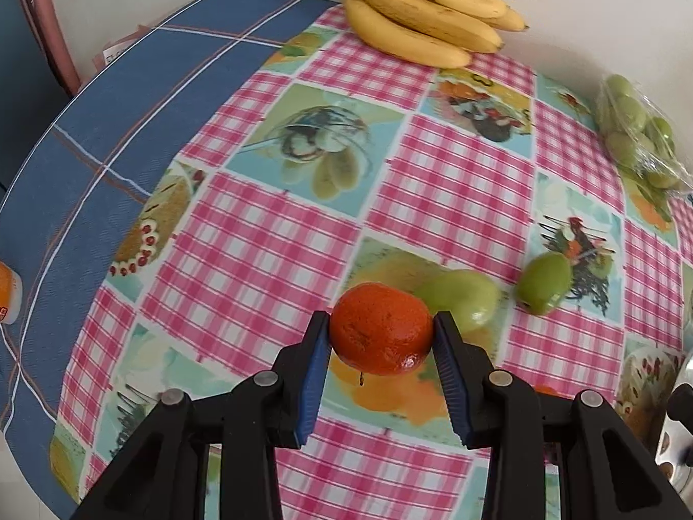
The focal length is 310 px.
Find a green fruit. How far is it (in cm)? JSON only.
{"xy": [546, 277], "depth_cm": 18.6}
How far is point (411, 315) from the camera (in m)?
0.108
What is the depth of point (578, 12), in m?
0.258
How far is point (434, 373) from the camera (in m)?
0.183
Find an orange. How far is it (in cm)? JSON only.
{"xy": [381, 332], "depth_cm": 10.3}
